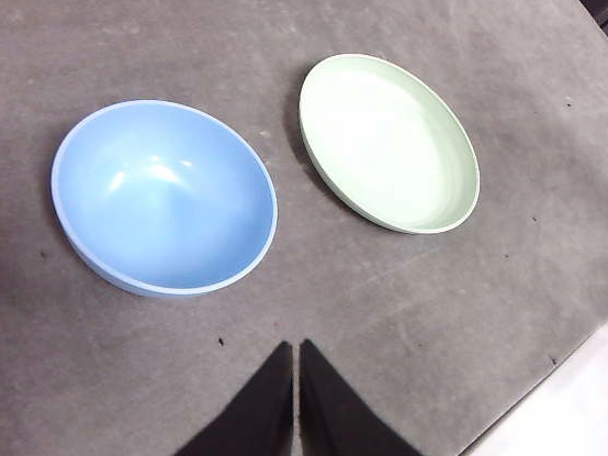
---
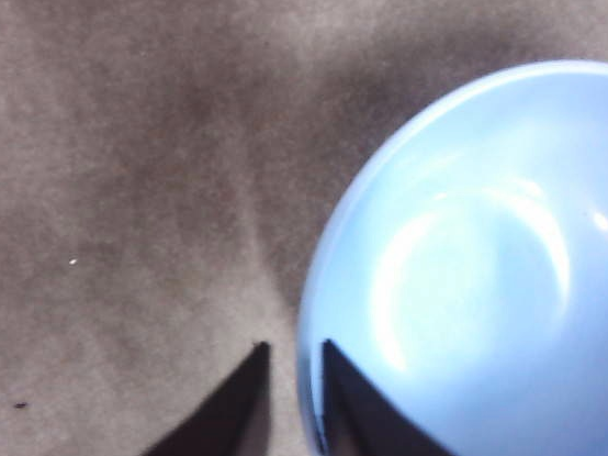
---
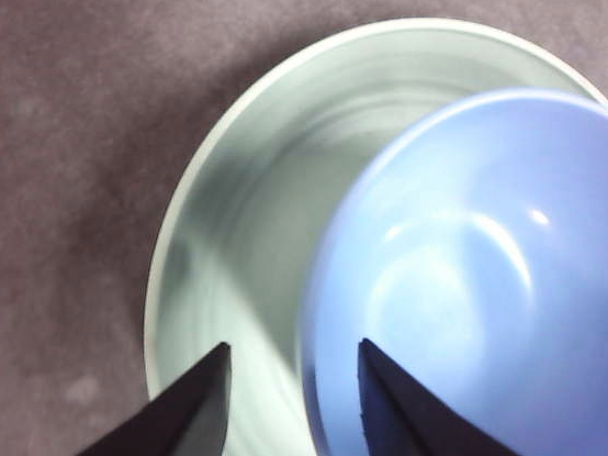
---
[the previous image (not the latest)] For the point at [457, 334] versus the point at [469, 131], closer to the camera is the point at [469, 131].
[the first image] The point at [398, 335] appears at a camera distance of 40.3 cm.
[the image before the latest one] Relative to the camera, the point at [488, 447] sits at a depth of 15.6 cm.
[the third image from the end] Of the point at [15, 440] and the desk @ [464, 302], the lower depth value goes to the point at [15, 440].
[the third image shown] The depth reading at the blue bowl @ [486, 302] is 18.3 cm.
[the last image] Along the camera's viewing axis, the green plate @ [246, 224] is 16.6 cm out.
